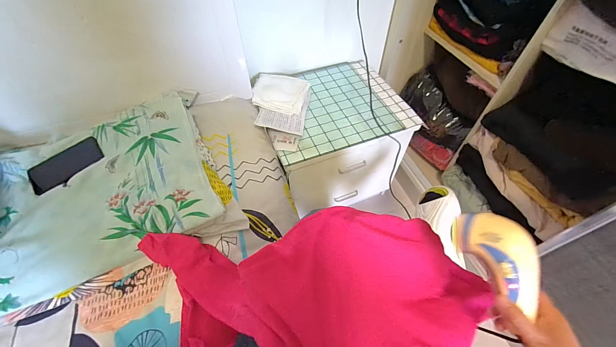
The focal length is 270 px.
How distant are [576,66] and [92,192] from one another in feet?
3.890

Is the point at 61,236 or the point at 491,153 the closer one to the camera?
the point at 61,236

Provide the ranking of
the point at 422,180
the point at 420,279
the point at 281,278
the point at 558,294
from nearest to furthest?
1. the point at 281,278
2. the point at 420,279
3. the point at 558,294
4. the point at 422,180

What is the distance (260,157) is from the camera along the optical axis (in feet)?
2.501

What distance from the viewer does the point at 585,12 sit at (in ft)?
1.947

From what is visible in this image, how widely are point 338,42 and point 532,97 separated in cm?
64.1

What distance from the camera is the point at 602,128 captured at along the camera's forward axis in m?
0.627

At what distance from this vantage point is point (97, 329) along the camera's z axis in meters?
0.510

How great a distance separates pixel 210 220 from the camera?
0.598 metres

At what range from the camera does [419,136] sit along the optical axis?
1.164m

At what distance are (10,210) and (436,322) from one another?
0.889 meters

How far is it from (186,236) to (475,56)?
1.019 meters

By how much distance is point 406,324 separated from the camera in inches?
15.46

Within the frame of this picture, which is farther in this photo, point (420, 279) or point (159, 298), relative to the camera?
point (159, 298)

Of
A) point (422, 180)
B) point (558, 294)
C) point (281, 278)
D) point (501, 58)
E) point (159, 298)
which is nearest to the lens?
point (281, 278)

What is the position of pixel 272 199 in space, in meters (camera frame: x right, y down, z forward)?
(-0.090, 0.066, 0.680)

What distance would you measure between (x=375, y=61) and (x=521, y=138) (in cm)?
59.6

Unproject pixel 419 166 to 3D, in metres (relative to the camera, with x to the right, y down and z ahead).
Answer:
(0.510, -0.032, 1.216)

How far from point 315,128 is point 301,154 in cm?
11.6

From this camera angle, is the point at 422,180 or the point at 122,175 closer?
the point at 122,175

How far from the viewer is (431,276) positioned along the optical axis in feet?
1.440

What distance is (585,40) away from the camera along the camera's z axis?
2.012 ft

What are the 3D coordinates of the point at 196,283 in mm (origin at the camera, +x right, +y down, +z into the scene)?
(-224, 222, 535)
